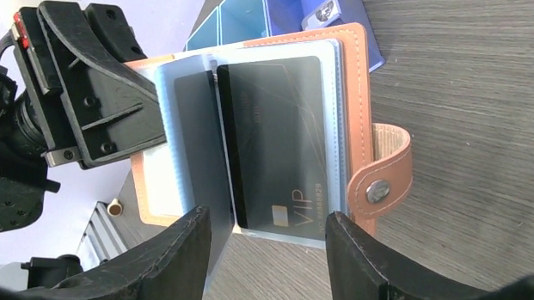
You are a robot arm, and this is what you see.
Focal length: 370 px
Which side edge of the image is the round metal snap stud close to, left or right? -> Right.
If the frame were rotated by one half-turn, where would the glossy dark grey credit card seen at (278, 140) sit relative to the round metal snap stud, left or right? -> Right.
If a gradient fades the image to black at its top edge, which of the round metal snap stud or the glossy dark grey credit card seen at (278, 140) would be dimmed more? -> The glossy dark grey credit card.
